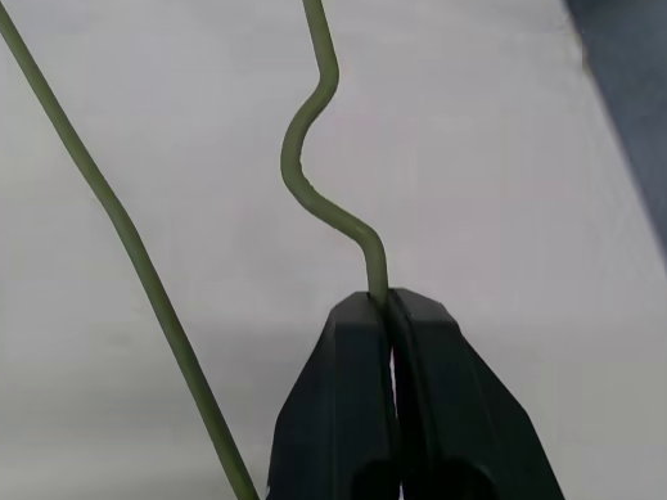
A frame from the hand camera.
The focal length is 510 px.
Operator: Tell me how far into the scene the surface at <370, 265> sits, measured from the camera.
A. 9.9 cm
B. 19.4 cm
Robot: A
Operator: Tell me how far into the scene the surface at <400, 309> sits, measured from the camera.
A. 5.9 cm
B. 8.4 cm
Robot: B
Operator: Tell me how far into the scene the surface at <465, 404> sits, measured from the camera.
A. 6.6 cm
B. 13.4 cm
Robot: A
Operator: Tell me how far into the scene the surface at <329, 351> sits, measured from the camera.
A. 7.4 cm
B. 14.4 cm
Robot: A
